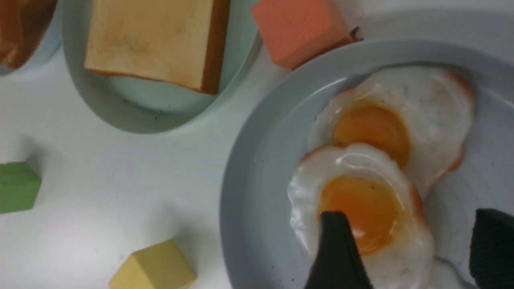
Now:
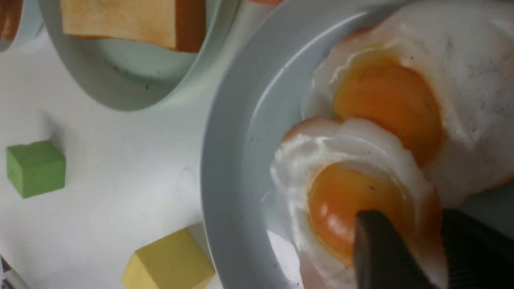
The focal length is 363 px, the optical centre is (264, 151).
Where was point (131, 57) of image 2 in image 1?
[143, 93]
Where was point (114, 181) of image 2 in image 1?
[98, 200]
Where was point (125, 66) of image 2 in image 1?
[135, 100]
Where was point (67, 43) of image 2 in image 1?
[81, 75]
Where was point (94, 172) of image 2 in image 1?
[76, 192]
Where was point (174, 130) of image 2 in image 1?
[174, 155]
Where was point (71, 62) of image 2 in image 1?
[85, 91]
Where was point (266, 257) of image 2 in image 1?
[250, 256]
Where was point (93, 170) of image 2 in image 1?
[74, 190]
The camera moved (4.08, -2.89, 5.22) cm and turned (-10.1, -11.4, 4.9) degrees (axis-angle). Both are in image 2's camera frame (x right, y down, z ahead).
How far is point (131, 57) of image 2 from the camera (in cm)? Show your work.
In image 1: (143, 93)
Lens distortion: small
Without the rotation = (143, 93) rotated by (10.1, 11.4, -4.9) degrees = (209, 37)
Disparity in x = 209 - 131 = 78 px
Pixels from centre = 209 - 264 = -55 px
Depth = (focal length · move right - pixels from centre · move ahead) / disparity = (363 · 4.08 - (-55) · 5.22) / 78 = (1481.04 - (-287.1)) / 78 = 1768.14 / 78 = 22.7 cm
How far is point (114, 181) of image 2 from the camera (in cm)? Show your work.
In image 1: (98, 200)
Lens distortion: small
Without the rotation = (98, 200) rotated by (10.1, 11.4, -4.9) degrees = (182, 144)
Disparity in x = 182 - 114 = 68 px
Pixels from centre = 182 - 264 = -82 px
Depth = (focal length · move right - pixels from centre · move ahead) / disparity = (363 · 4.08 - (-82) · 5.22) / 68 = (1481.04 - (-428.04)) / 68 = 1909.08 / 68 = 28.1 cm
